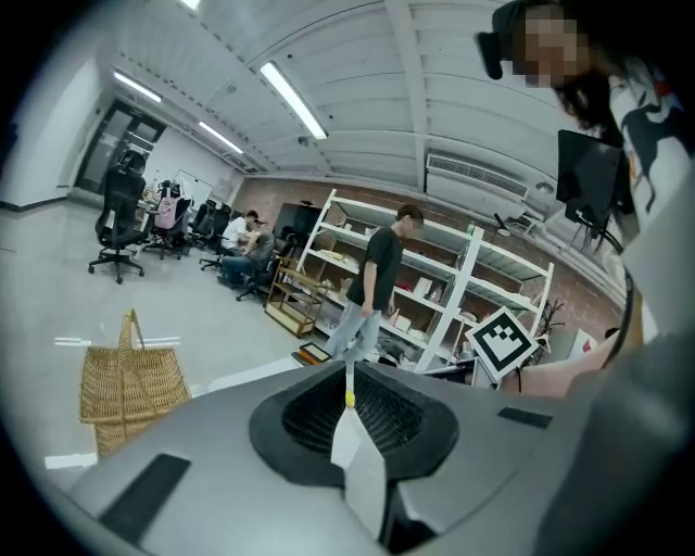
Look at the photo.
Q1. Is the surface at column 205, row 269 further away from the camera than the surface at column 460, row 280? Answer yes or no.
A1. Yes

Q2. Is the surface at column 421, row 313 further away from the camera than the surface at column 392, row 239? Answer yes or no.
A2. Yes

Q3. Is the surface at column 457, row 213 further away from the camera than the surface at column 478, row 365? Answer yes or no.
A3. Yes

Q4. From the camera, how far is the surface at column 495, row 219, in metres? Roughly is fine. Answer in a sentence.
A4. Along the camera's viewing axis, the surface at column 495, row 219 is 1.8 m out.

Q5. Tell me how far it is between the surface at column 460, row 280 and the surface at column 421, row 313. Answer in metres. Roughly is fine. Answer in a sentence.
A5. In the real scene, the surface at column 460, row 280 and the surface at column 421, row 313 are separated by 0.8 m, point to point.

